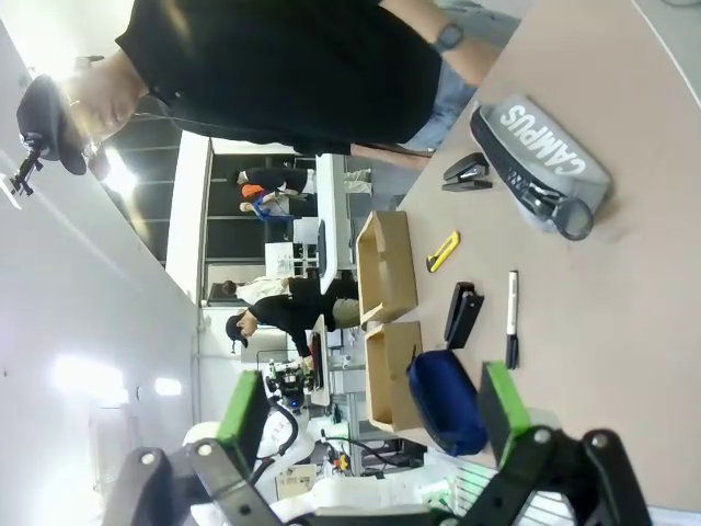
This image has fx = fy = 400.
In terms of depth, which comes first from the camera: the spot at pixel x=190, y=147 or the navy case @ x=448, y=401?
Answer: navy case @ x=448, y=401
What is the true 3D distance from the spot at pixel x=200, y=263 to the navy case @ x=448, y=401? Measure in cm. Round it. Number only.
Answer: 527
Which is closer: the spot at pixel x=383, y=192, the spot at pixel x=572, y=364?
Answer: spot at pixel x=572, y=364
Is the camera more than 1000 centimeters away from the spot at pixel x=182, y=292?
Answer: no
